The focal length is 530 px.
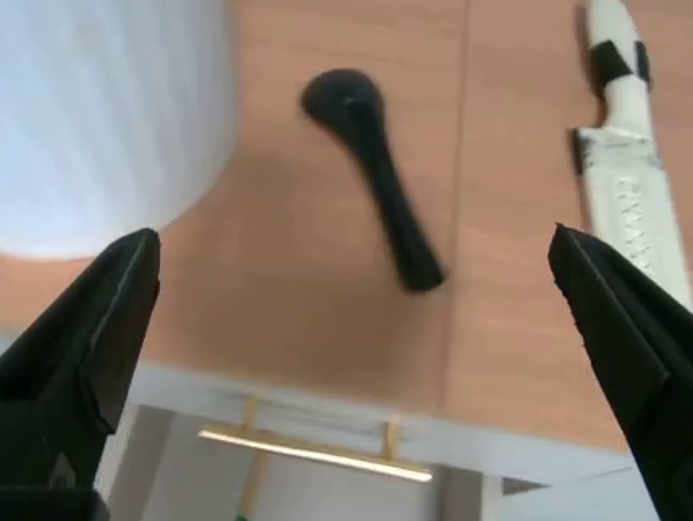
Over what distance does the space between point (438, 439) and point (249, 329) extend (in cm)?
11.2

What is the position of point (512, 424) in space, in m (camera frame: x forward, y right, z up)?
(0.241, 0.074, -0.074)

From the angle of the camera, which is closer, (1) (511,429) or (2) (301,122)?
(1) (511,429)

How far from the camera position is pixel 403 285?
0.885 feet

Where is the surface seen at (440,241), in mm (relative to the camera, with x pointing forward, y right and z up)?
(286, 50, 10)

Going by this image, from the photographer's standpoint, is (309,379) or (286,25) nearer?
(309,379)

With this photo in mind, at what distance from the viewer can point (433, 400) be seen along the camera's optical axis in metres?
0.242

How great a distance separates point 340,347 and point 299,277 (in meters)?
0.042

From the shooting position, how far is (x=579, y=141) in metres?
0.323

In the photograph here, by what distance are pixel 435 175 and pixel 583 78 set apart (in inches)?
5.83

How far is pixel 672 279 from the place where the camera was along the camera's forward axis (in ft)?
0.933

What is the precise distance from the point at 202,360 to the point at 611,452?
0.190 metres

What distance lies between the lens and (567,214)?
30.5cm

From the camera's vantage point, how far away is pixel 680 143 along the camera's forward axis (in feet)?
1.139

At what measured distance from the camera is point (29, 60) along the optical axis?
149 mm

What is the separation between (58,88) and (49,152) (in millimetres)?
31

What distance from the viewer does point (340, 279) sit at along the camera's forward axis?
0.878 feet

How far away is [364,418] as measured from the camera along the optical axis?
0.796 ft

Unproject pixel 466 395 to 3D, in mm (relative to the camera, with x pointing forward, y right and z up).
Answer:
(245, 54, -62)

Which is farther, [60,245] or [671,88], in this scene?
[671,88]

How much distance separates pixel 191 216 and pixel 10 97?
0.124m
